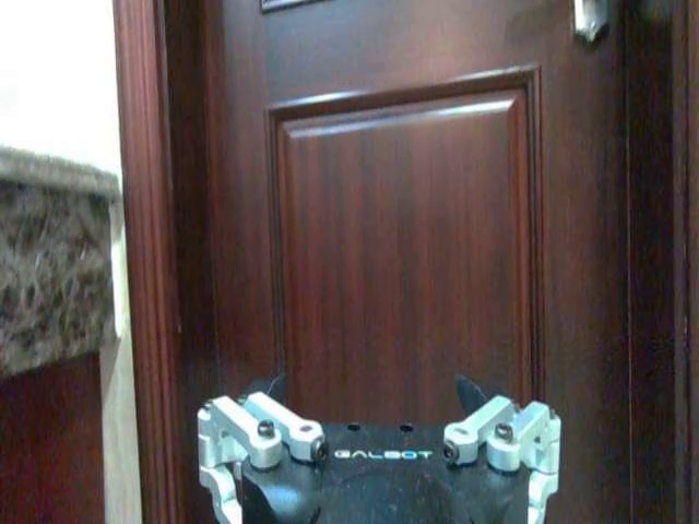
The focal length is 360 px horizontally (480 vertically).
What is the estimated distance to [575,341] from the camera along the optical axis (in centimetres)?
52.9

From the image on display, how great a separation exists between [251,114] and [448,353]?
445 millimetres

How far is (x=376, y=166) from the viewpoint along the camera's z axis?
22.51 inches

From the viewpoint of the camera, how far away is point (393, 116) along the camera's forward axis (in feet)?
1.85

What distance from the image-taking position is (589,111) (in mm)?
511

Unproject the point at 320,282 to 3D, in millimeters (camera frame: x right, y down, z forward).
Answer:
(-58, 19, 596)

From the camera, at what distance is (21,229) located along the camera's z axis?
407mm

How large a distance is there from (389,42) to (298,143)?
0.19m

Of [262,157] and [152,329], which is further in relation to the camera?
[262,157]

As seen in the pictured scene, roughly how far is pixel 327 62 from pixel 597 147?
1.385 ft

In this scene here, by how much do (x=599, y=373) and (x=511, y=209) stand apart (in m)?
0.22

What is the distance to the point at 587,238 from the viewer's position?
51.9cm

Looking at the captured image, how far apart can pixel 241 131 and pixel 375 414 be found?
0.43m

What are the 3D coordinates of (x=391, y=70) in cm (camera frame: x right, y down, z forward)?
(5.8, -23.4, 55.9)

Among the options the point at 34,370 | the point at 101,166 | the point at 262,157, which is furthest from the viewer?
the point at 262,157

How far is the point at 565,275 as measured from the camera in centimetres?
52.8

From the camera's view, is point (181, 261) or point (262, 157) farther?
point (262, 157)

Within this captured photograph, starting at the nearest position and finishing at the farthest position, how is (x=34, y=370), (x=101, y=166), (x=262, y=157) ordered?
(x=34, y=370) → (x=101, y=166) → (x=262, y=157)

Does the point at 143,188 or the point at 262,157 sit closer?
the point at 143,188

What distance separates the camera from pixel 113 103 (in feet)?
1.78

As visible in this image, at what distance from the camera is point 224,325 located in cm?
62.1

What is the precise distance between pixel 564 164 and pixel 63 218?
2.279ft

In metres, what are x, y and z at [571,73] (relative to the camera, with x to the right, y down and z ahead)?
(0.316, -0.212, 0.513)
